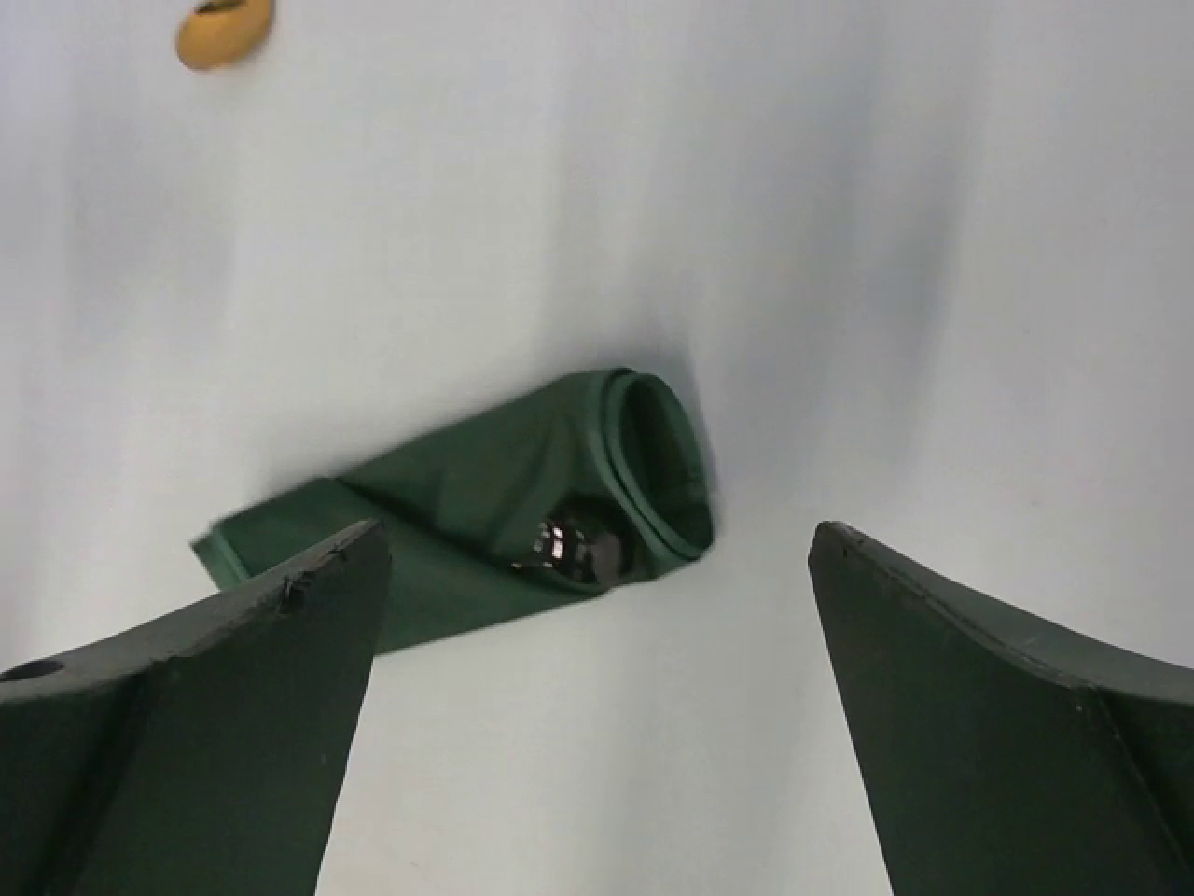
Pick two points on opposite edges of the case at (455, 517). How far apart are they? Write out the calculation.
Physical size ≈ 9.3 cm
Endpoints: (422, 436), (499, 622)
Apparent size = √((499 − 422)² + (622 − 436)²) = 201 px
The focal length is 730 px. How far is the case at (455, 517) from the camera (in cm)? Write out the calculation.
Depth = focal length × physical size / apparent size = 730 × 9.3 / 201 = 33.8 cm
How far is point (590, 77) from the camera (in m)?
0.31
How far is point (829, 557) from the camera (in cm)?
14.2
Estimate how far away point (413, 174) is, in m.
0.34
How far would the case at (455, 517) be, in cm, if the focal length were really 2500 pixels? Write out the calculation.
Depth = focal length × physical size / apparent size = 2500 × 9.3 / 201 = 115.7 cm
